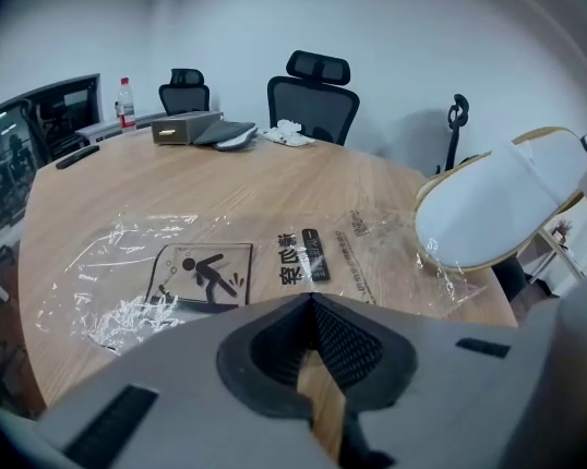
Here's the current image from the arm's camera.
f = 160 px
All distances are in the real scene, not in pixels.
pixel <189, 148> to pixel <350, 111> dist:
898 mm
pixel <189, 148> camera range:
339 mm
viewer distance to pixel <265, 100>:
1234 mm
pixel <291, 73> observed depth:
664 mm
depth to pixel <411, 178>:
410 mm
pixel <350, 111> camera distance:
775 mm
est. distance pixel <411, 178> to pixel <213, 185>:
524 mm
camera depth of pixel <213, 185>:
227 mm
